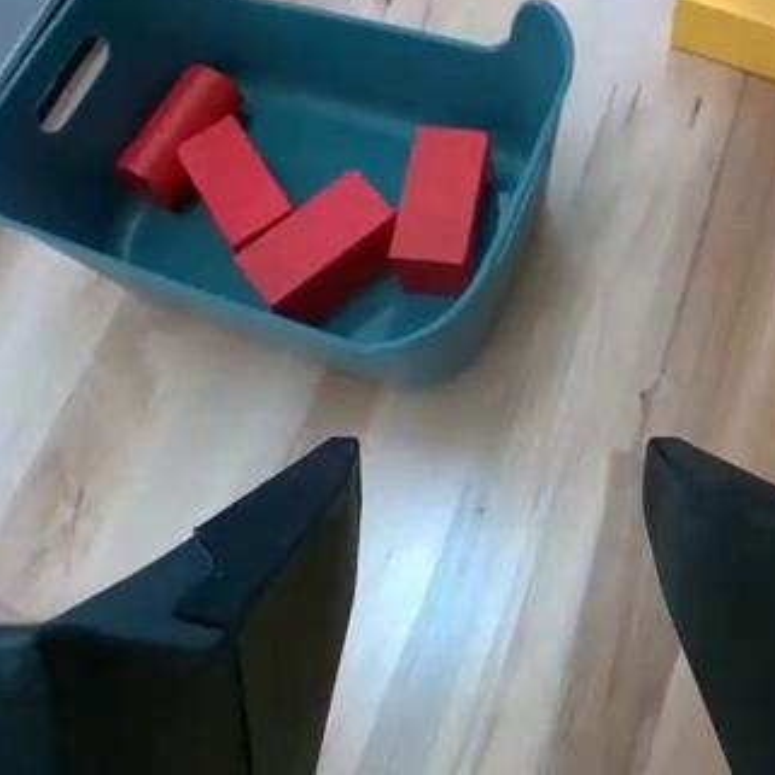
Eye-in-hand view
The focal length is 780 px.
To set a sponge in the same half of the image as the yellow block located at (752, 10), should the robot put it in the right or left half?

right

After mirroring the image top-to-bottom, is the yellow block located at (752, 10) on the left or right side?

right

